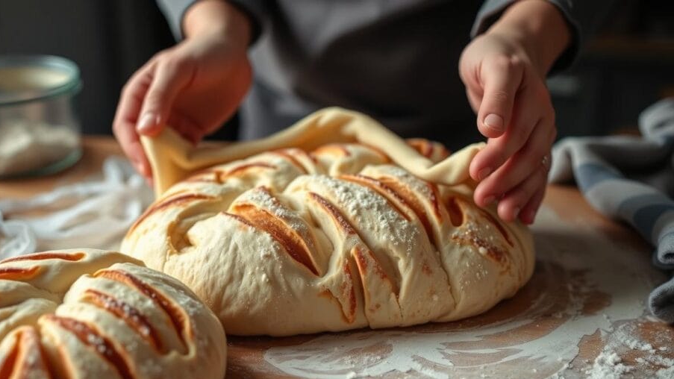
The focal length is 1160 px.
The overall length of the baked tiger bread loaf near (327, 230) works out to 30.6 cm.
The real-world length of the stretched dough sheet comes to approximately 29.8 cm.
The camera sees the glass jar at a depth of 119.5 cm.
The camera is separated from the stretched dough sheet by 104.2 cm.
